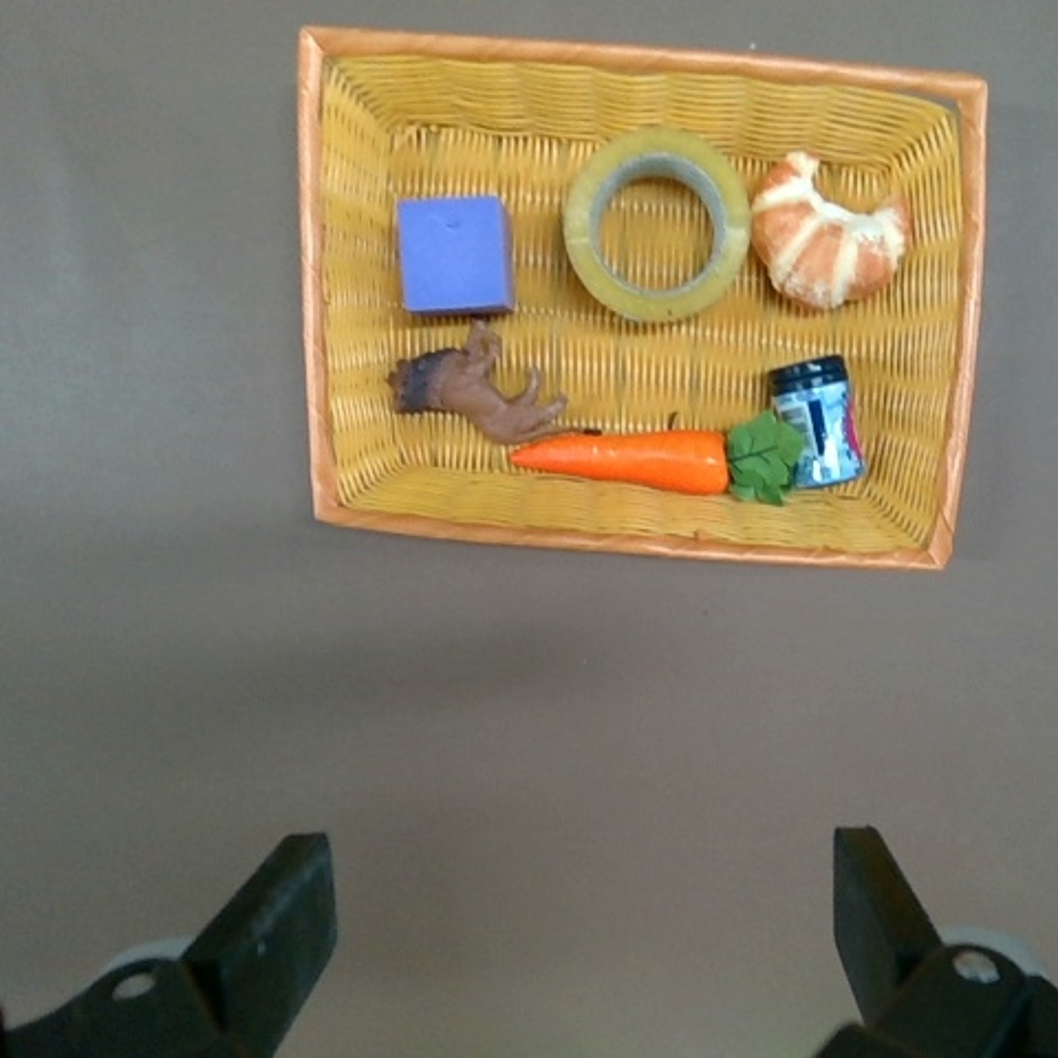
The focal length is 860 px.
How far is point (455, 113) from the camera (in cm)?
53.0
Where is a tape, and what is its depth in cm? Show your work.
Location: (660, 153)
Endpoints: (656, 126), (656, 320)
Apparent span = 320 − 126 = 194 px
Actual span ≈ 11.8 cm
Depth = focal length × actual span ÷ apparent span = 860 × 11.8 ÷ 194 = 52.3 cm
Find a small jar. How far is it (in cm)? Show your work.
Location: (810, 391)
Endpoints: (805, 363), (829, 484)
Apparent span = √((829 − 805)² + (484 − 363)²) = 123 px
Actual span ≈ 7.6 cm
Depth = focal length × actual span ÷ apparent span = 860 × 7.6 ÷ 123 = 53.1 cm
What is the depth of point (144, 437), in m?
0.57
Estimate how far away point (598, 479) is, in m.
0.55
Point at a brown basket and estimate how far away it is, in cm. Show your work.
Location: (408, 115)
Endpoints: (305, 280), (976, 321)
Apparent span = √((976 − 305)² + (321 − 280)²) = 672 px
Actual span ≈ 39.3 cm
Depth = focal length × actual span ÷ apparent span = 860 × 39.3 ÷ 672 = 50.3 cm
